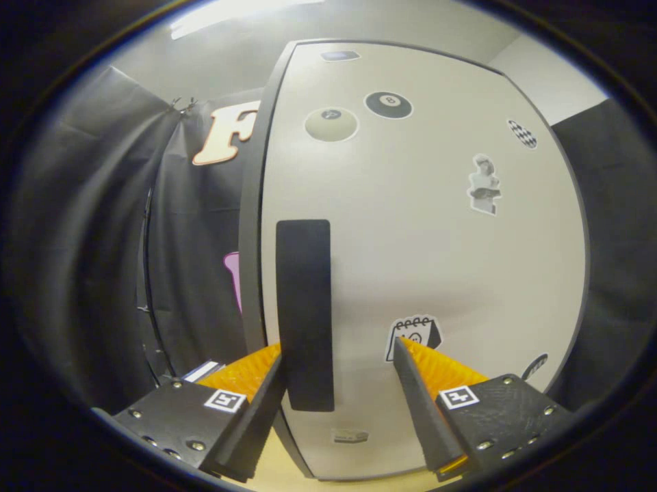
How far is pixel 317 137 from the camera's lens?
15.3 cm

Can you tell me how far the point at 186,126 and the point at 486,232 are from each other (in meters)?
0.977

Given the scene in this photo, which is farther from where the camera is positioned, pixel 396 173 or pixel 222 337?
pixel 222 337

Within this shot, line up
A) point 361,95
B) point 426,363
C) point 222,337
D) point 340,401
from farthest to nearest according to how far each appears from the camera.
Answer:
point 222,337, point 361,95, point 340,401, point 426,363

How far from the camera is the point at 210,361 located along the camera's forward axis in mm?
556

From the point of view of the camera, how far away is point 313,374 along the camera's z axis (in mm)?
110

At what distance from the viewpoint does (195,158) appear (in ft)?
1.969

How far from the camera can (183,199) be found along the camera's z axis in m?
0.596

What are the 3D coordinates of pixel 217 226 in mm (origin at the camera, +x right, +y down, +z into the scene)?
(-323, -67, 593)

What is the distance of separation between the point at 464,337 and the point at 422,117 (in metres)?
0.212

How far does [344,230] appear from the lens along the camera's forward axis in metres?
0.145

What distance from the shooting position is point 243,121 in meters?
0.586

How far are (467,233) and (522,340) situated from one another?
0.138 metres

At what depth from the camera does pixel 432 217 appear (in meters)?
0.143

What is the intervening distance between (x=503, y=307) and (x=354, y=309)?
0.412 ft

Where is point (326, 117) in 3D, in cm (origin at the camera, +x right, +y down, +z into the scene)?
(-0.4, -12.0, 15.5)

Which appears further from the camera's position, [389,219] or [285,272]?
[389,219]

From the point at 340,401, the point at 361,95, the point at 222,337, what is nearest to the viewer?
the point at 340,401

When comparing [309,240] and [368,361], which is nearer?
[309,240]

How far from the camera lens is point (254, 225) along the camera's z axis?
0.147 meters

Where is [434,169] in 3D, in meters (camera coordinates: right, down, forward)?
(0.078, -0.068, 0.146)

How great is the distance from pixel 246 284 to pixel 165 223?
2.143 feet

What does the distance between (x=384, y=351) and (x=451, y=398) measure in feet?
0.275
